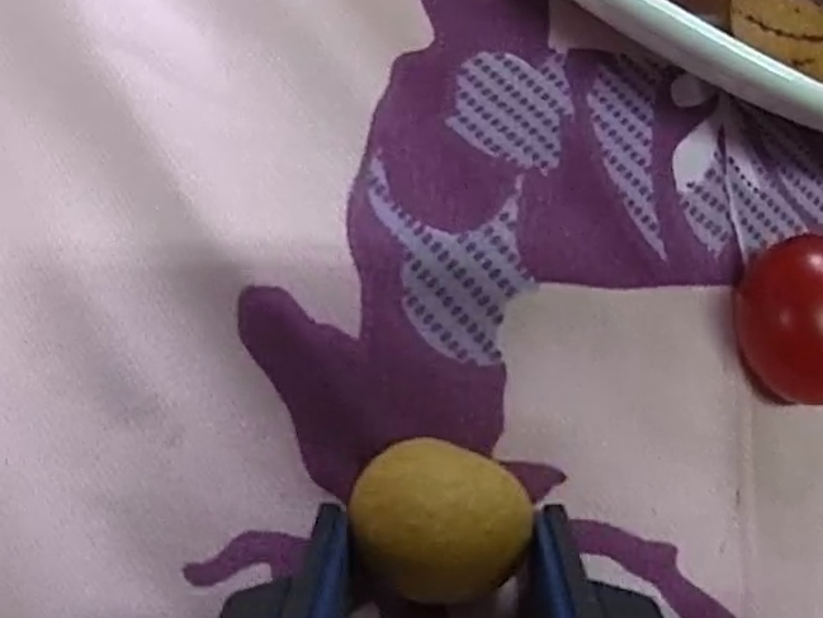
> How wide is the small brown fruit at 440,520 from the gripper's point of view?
2.7 centimeters
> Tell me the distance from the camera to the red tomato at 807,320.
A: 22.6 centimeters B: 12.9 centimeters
B
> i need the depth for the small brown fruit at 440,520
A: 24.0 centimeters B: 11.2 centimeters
B
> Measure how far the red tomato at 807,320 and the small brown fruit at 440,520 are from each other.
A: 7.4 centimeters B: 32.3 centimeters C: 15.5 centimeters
A
